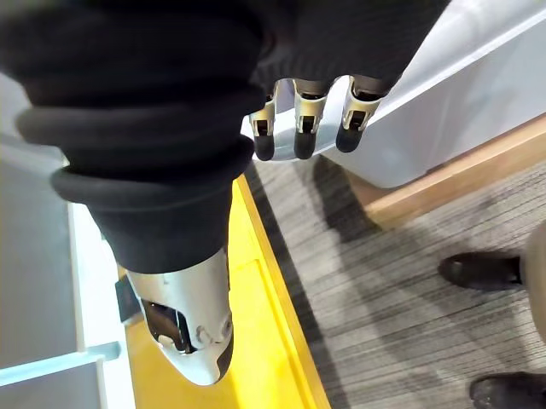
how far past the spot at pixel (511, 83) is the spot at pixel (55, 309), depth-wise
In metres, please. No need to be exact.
0.56 m

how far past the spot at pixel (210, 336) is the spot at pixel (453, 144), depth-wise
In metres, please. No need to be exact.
0.25 m

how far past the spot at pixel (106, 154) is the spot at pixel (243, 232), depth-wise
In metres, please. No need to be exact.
0.49 m

